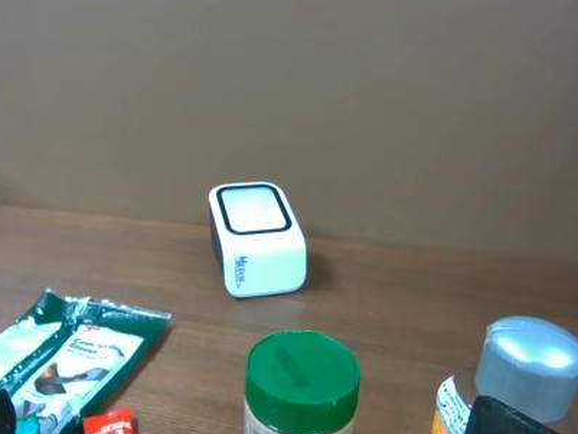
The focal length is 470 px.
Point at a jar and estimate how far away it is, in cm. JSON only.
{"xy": [304, 369], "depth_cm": 26.7}
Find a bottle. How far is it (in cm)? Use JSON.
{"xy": [535, 362], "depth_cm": 17.0}
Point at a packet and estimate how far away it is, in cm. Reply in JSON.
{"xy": [108, 428], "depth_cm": 31.9}
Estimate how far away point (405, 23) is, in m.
0.50
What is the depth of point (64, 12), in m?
0.59
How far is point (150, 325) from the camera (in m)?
0.43
